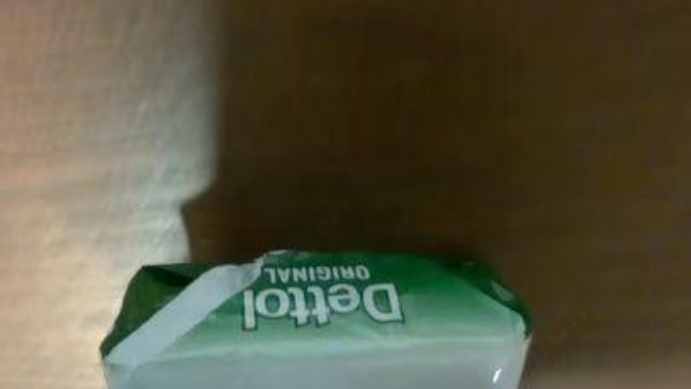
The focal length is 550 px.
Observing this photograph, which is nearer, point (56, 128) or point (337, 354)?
point (337, 354)

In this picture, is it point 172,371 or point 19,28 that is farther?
point 19,28

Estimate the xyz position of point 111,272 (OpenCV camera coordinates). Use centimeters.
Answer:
(-4.3, 1.4, 9.7)

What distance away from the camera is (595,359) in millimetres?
97

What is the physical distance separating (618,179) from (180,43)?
0.225 ft

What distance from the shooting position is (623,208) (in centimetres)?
8.7

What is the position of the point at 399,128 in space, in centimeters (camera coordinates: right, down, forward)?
(0.8, -1.0, 8.5)

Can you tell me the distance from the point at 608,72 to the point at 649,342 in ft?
0.155

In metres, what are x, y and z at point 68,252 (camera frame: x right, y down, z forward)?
(-0.050, 0.010, 0.096)

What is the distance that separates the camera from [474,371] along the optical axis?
0.067 meters

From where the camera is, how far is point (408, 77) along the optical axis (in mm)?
82

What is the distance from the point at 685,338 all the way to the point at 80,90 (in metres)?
0.108

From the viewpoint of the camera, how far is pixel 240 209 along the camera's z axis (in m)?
0.091

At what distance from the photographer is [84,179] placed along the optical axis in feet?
0.298

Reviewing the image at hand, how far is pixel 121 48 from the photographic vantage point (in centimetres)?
8.3

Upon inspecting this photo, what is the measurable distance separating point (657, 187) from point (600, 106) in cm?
1.6

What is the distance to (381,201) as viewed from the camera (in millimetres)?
89

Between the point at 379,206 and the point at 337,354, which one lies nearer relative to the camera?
the point at 337,354

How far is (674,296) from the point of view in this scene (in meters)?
0.092
